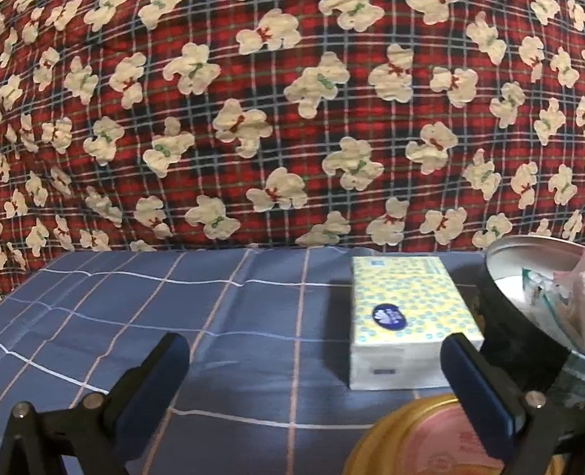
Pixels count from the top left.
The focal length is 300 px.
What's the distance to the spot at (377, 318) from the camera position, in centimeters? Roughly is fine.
Around 20 centimeters
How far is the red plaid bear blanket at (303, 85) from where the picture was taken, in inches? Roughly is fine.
Around 13 inches
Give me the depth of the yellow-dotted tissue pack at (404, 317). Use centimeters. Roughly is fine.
Around 19 centimeters
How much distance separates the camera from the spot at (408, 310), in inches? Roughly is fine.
Around 8 inches
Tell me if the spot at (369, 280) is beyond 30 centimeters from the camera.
No
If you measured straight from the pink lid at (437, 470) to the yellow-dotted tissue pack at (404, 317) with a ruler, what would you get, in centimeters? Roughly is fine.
Around 12 centimeters
